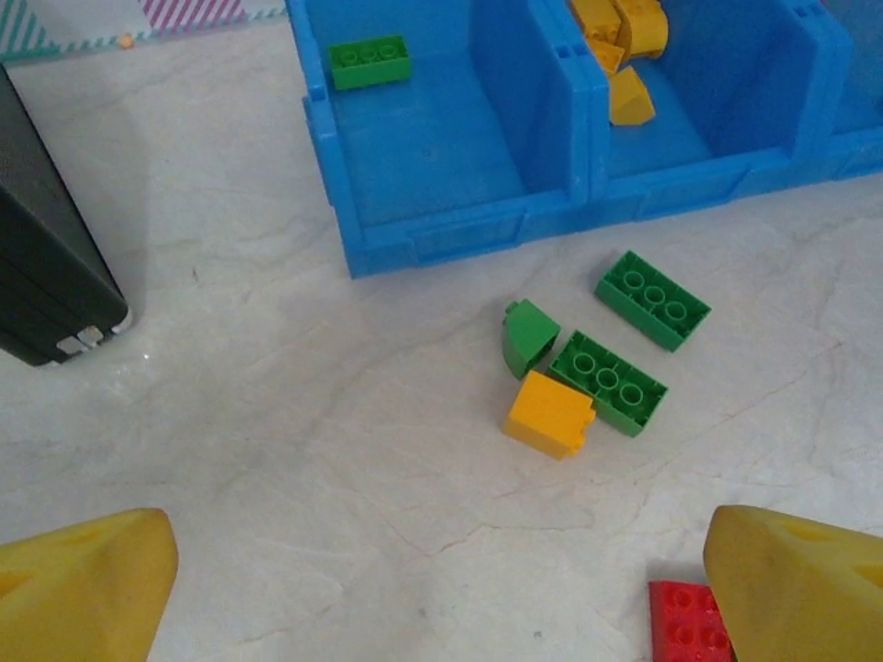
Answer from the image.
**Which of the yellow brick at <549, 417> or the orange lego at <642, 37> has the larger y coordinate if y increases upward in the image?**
the orange lego

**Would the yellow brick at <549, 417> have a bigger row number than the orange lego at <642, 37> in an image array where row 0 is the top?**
yes

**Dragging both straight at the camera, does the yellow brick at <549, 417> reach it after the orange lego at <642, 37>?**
no

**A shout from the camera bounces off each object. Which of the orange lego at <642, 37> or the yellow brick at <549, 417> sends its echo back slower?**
the orange lego

